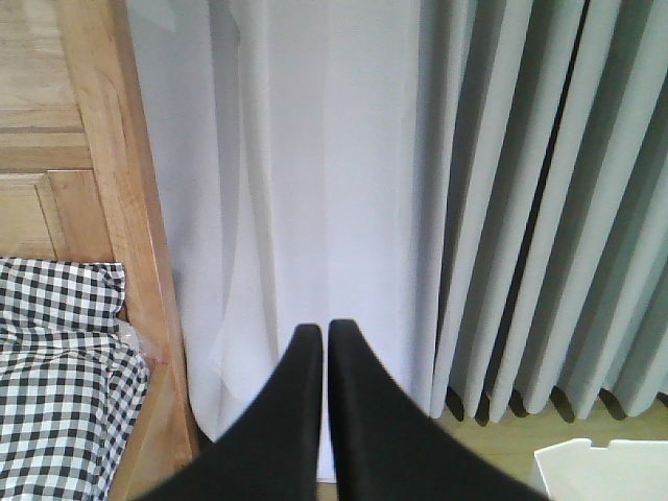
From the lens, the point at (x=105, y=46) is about 24.8 inches away.
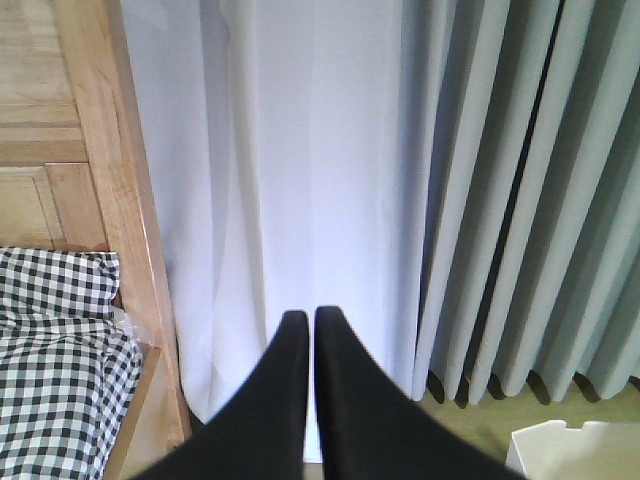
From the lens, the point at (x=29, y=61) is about 25.5 inches away.
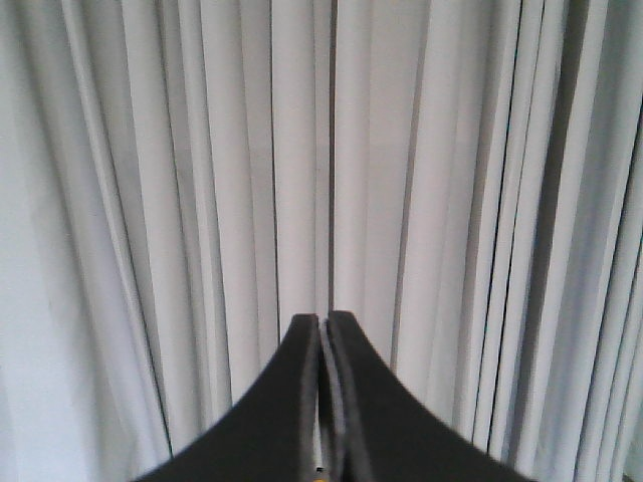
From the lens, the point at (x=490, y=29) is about 34.3 inches away.
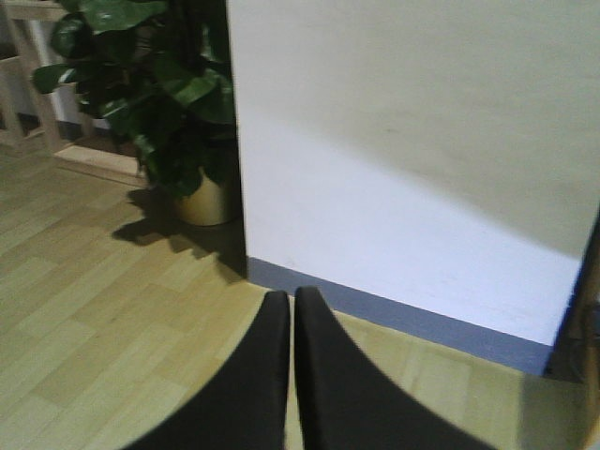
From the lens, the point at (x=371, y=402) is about 2.7 inches away.
